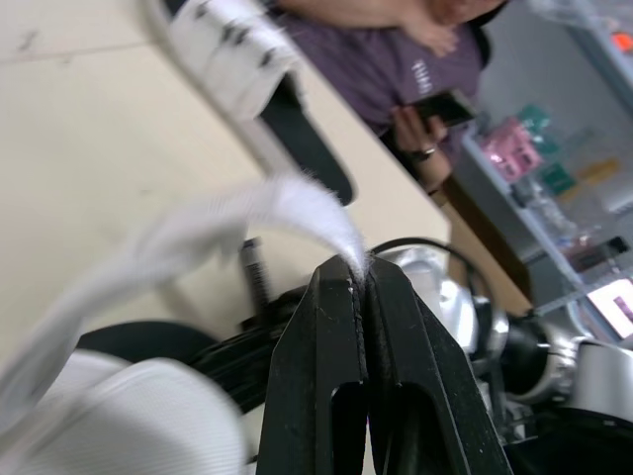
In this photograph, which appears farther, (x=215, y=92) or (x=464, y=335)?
(x=215, y=92)

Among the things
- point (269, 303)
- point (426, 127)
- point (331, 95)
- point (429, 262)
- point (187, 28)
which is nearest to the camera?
point (269, 303)

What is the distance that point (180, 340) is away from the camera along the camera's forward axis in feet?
0.614

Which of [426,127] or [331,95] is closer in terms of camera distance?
[331,95]

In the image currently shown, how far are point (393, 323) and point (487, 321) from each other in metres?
0.226

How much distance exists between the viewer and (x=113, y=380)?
13.2cm

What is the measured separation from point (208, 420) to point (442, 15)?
1.005 meters

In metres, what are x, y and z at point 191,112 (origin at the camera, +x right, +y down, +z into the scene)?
(-0.108, -0.107, 0.329)

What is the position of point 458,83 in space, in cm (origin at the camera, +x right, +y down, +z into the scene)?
(35.0, -38.7, 96.6)

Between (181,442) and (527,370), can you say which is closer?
(181,442)

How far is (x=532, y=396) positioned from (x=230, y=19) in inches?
15.17

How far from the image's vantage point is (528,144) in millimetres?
1389

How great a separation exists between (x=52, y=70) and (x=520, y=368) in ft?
1.271

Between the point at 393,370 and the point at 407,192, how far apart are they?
54.7 centimetres

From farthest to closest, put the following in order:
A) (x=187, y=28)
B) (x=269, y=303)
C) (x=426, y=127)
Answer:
(x=426, y=127), (x=187, y=28), (x=269, y=303)

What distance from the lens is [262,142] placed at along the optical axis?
0.349 meters

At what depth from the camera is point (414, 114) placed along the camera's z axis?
0.765m

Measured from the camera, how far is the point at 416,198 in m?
0.601

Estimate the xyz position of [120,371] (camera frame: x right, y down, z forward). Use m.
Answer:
(-0.071, 0.047, 0.138)

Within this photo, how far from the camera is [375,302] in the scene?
0.242ft

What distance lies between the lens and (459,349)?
0.220 ft

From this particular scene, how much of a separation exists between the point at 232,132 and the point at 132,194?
13.5 cm

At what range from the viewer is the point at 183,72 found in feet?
1.139
